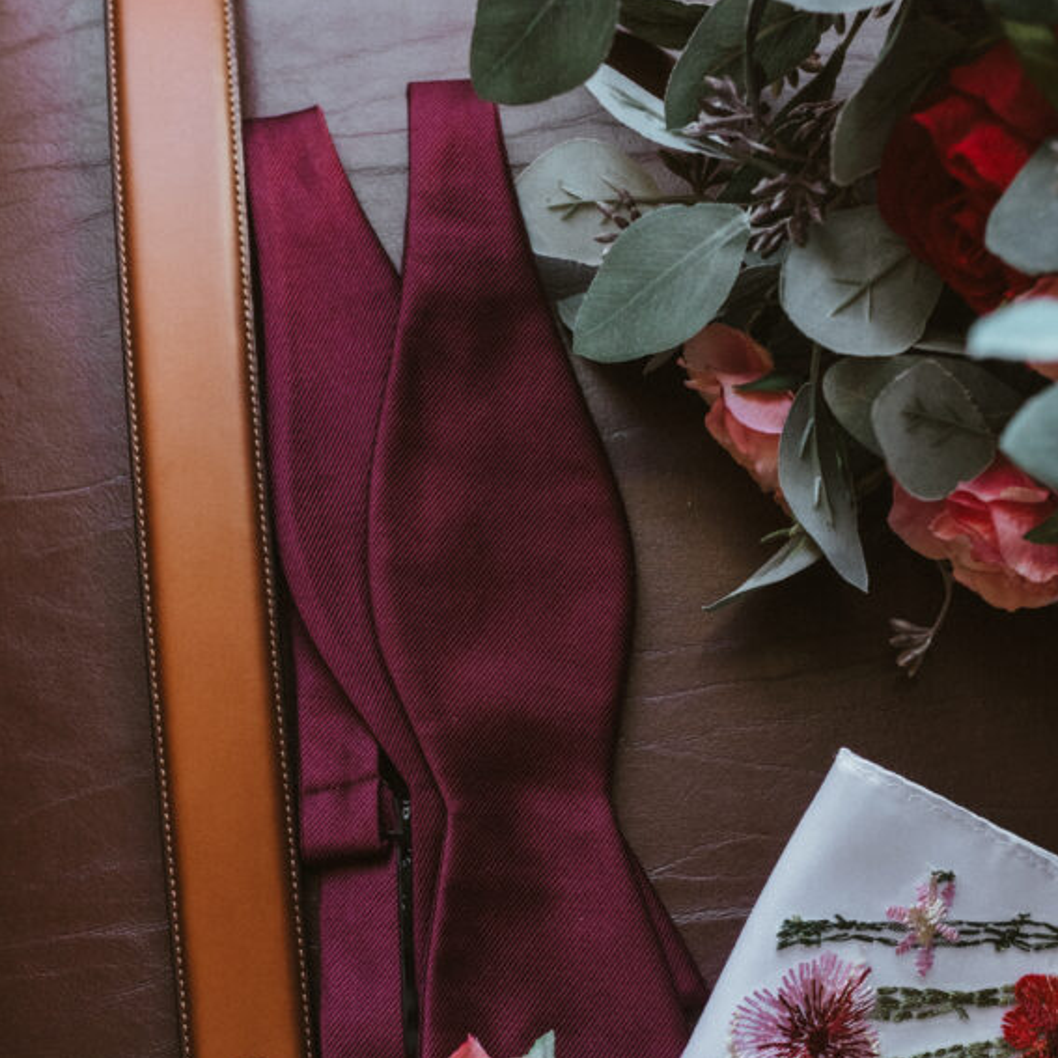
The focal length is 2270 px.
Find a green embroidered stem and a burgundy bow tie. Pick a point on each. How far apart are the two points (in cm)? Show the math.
Green embroidered stem: at (967, 935), depth ≈ 55.2 cm
Burgundy bow tie: at (454, 626), depth ≈ 55.5 cm
Gap across the image ≈ 14.6 cm
Depth gap = 55.5 − 55.2 = 0.3 cm
Distance = √(gap across the image² + depth gap²) = √(14.6² + 0.3²) = 14.6 cm
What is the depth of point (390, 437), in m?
0.55
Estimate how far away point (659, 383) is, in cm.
56.7
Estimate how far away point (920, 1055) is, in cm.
55.0
